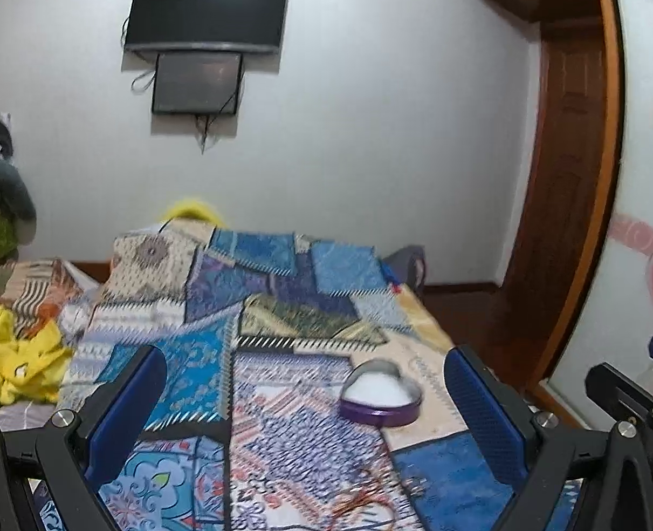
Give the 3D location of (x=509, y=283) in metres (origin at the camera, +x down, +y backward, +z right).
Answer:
(0.134, -2.121, 1.313)

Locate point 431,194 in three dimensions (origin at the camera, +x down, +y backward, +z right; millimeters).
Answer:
(-409, -1846, 616)

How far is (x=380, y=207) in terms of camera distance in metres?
1.78

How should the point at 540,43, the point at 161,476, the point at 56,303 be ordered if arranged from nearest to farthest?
1. the point at 161,476
2. the point at 56,303
3. the point at 540,43

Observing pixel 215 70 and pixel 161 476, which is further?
pixel 215 70

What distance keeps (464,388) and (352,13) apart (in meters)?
1.78

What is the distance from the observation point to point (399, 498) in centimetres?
25.2

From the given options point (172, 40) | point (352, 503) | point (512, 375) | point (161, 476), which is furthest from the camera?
point (512, 375)

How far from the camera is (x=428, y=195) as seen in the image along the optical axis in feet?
6.03

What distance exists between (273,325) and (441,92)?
5.587ft

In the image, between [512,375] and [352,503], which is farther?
[512,375]

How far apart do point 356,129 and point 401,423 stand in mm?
1496

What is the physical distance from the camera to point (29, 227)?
122.4 centimetres

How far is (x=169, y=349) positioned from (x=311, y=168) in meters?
1.30

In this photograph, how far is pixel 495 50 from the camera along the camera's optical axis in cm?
158.7

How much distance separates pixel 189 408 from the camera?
317mm

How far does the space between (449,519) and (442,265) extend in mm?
1984

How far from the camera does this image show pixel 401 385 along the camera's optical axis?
0.40 metres

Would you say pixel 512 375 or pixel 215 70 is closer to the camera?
pixel 215 70

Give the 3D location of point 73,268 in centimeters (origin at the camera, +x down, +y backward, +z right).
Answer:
(1.7, -83.8, -81.0)

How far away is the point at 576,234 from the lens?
5.059ft

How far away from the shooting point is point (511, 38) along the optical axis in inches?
62.01

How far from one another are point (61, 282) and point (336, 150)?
1.34 metres
